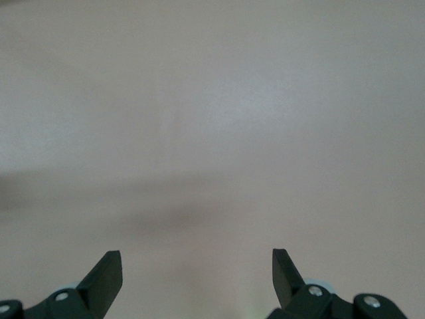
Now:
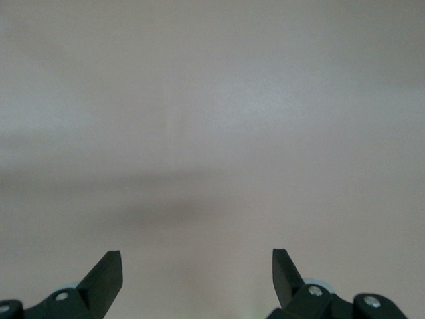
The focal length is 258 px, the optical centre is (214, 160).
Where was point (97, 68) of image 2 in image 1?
[91, 73]
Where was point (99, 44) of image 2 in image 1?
[92, 49]
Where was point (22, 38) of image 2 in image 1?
[17, 47]
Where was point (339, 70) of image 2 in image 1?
[327, 66]
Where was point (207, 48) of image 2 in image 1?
[198, 50]
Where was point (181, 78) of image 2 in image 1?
[174, 80]
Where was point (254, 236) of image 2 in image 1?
[251, 232]
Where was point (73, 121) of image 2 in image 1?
[69, 126]
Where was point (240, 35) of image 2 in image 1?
[229, 36]
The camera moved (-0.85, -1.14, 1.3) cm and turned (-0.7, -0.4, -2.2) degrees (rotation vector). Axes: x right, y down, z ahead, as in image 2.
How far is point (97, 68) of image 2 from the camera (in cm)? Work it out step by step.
Same point in image 1: (91, 73)
Lens distortion: small
Corrected for the turn = (91, 73) rotated by (0.7, 0.4, 2.2) degrees = (96, 65)
Parallax in y = 65 - 68 = -3 px, too small to triangulate
Estimated depth ≈ 62.4 cm
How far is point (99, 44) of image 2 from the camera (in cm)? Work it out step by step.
Same point in image 1: (92, 49)
Lens distortion: small
Corrected for the turn = (92, 49) rotated by (0.7, 0.4, 2.2) degrees = (98, 41)
Parallax in y = 41 - 44 = -3 px, too small to triangulate
Estimated depth ≈ 61.7 cm
